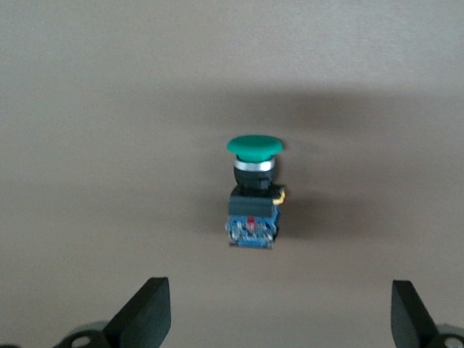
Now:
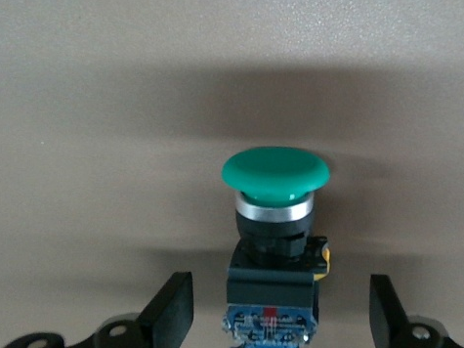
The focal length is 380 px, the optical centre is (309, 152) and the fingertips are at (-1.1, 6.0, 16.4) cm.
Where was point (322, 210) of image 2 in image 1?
[283, 169]
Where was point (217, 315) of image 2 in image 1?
[222, 227]
